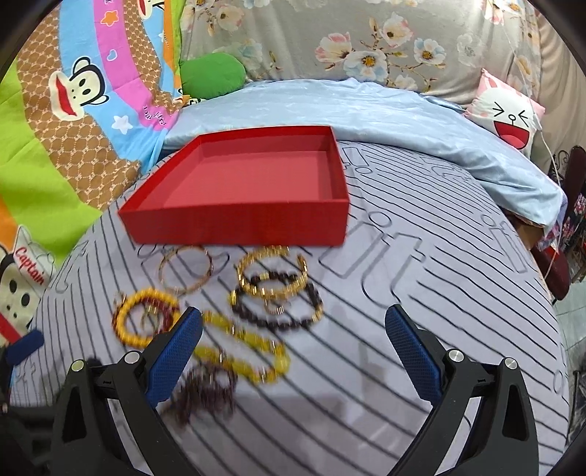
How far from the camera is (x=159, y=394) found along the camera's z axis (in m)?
0.06

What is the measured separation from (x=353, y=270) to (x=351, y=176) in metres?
0.17

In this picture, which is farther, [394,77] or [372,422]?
[394,77]

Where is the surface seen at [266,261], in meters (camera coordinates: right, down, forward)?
(-0.025, 0.014, 0.201)

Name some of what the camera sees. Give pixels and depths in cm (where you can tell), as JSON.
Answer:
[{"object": "maroon bead strand", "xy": [205, 392]}, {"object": "yellow bead bracelet", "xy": [147, 319]}, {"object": "thin gold bangle", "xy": [186, 271]}, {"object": "light blue blanket", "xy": [366, 110], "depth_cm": 50.0}, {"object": "dark bead bracelet", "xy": [278, 311]}, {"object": "gold chain bracelet", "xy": [266, 293]}]

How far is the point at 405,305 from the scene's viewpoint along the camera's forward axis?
0.532ft

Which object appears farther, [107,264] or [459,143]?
[459,143]

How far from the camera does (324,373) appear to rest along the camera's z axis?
0.13 m

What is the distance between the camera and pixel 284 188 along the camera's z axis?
0.28 m

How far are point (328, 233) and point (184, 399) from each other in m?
0.17

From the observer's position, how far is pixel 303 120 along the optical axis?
0.41 metres

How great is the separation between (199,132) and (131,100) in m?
0.28

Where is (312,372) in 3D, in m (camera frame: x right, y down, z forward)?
(0.012, 0.083, 0.133)

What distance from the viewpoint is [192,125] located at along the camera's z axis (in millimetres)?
453

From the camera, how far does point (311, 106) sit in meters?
0.52

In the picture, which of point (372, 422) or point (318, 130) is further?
point (318, 130)

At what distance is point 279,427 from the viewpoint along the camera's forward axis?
0.11 meters

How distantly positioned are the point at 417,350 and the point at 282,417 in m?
0.09
